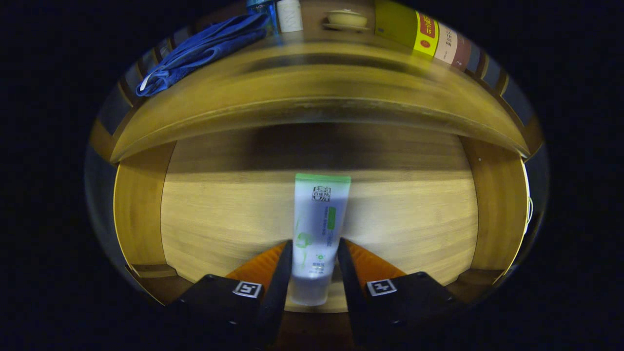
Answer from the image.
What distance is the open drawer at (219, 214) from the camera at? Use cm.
16.6
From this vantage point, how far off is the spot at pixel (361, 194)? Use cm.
16.8
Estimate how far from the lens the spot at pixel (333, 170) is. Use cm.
17.7
